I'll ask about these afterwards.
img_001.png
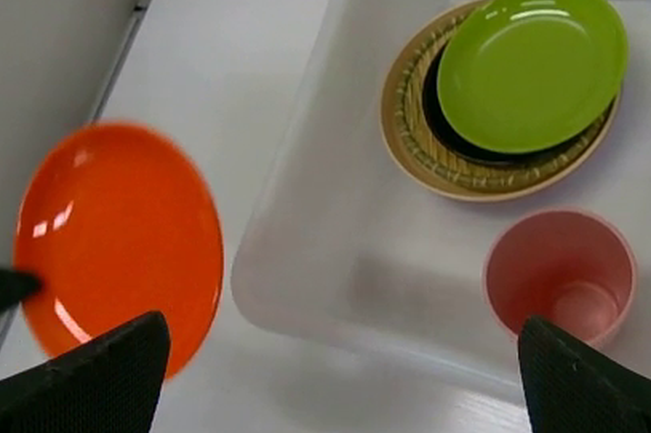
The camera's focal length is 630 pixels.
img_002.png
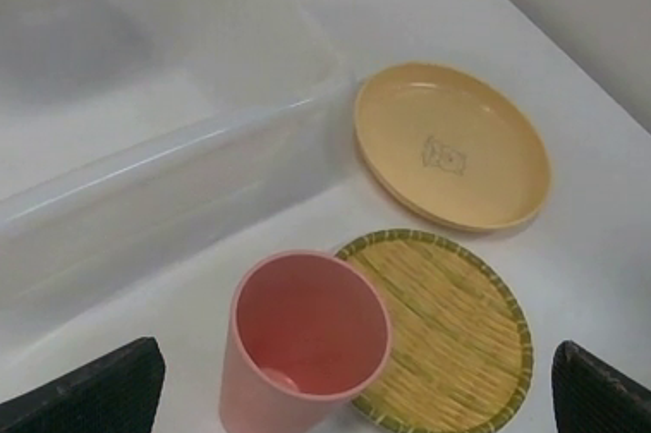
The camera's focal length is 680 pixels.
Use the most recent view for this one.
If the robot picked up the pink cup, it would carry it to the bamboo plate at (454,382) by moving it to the right in the frame.
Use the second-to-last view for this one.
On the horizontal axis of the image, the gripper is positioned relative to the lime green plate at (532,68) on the left.
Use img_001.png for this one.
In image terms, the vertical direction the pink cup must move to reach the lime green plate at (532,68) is up.
